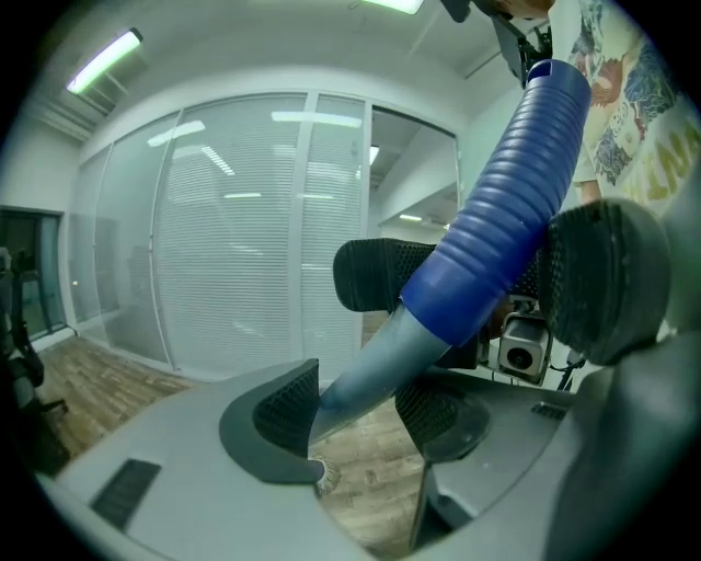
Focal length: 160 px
Q1. What depth does the camera see the spot at pixel x=275, y=361 at (cm)? Digits only.
A1. 115.8

Q2. What depth would a depth sensor at the camera report for the spot at pixel x=357, y=138 (cm)? Digits only.
A2. 104.1

Q3. Say the depth of the spot at pixel x=310, y=169. [cm] Digits only.
A3. 101.7

Q4. How far is the spot at pixel x=249, y=184 from where the picture was taken (cm)? Digits only.
A4. 94.3

Q5. Say whether the spot at pixel x=314, y=242 is located less than 70 cm from the camera that shot this.
A5. no

Q6. How far into the scene is the spot at pixel x=255, y=145, counting from the camera (cm)? Digits only.
A6. 89.7

